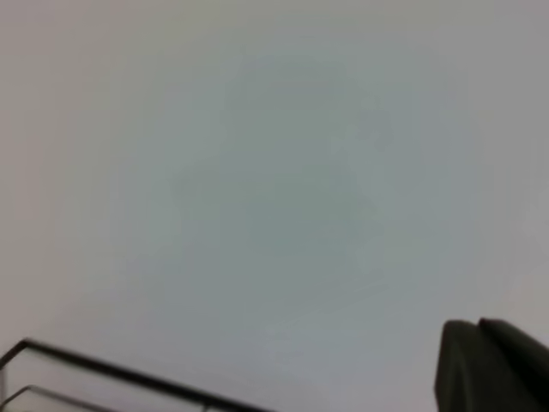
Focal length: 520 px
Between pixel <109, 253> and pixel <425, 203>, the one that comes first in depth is pixel <425, 203>.
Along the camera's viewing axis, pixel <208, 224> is 416 mm out.
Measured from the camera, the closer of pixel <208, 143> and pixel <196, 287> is pixel <208, 143>.
